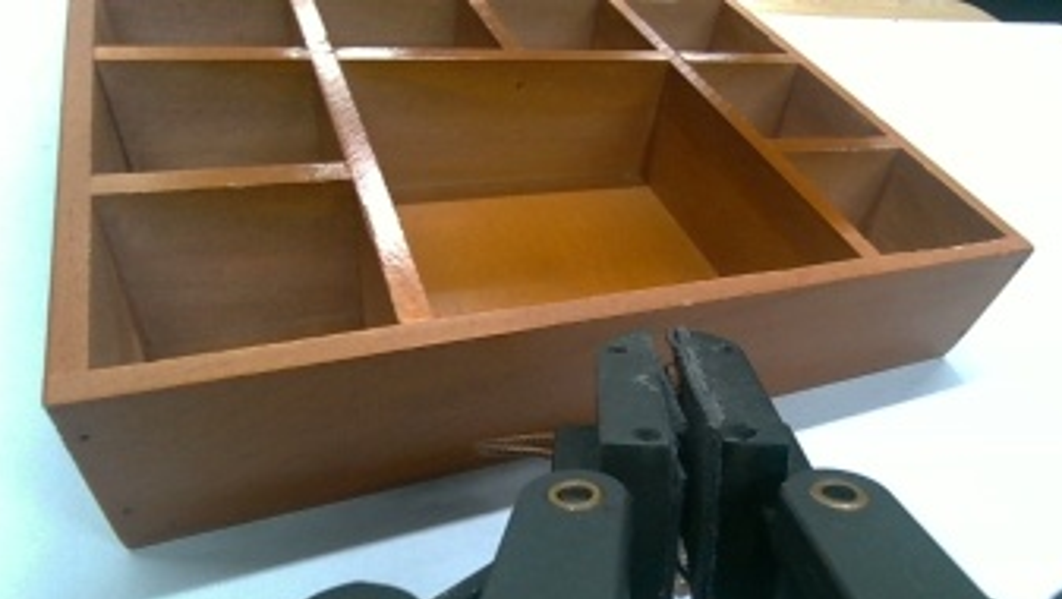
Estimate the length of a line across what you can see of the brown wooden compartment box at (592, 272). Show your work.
Real size ≈ 25.6 cm
Opposite edges: (55, 272), (1013, 272)
Apparent size = 1013 − 55 = 958 px
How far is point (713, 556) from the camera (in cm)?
8.6
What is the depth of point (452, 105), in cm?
23.4
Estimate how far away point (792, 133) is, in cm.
29.2
